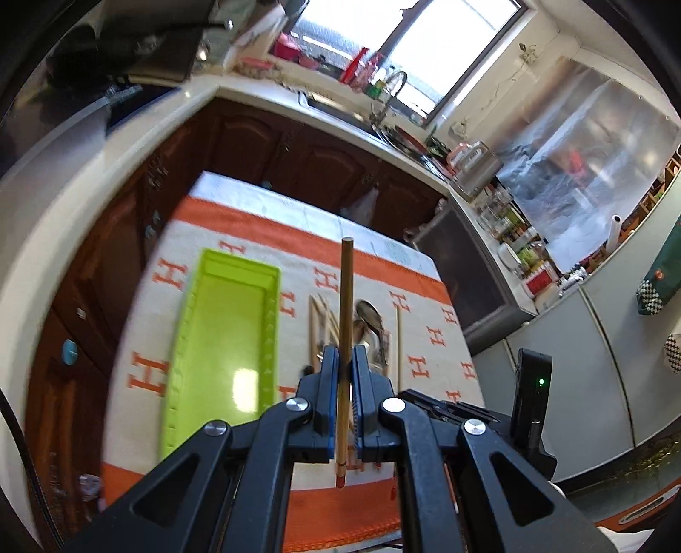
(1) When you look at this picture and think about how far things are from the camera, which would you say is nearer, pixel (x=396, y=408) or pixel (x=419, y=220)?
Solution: Pixel (x=396, y=408).
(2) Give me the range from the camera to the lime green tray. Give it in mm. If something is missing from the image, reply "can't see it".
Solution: About 310 mm.
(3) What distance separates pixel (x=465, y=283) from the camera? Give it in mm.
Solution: About 958 mm.
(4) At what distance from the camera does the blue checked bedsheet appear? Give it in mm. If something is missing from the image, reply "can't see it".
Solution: can't see it
